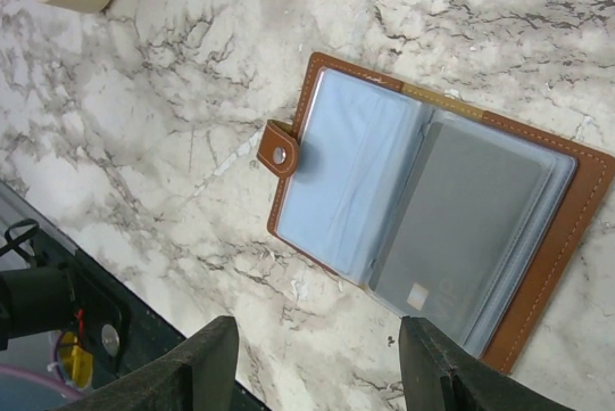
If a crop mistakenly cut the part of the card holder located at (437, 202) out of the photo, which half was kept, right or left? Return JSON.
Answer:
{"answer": "left"}
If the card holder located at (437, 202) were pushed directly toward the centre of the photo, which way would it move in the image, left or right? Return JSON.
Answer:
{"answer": "left"}
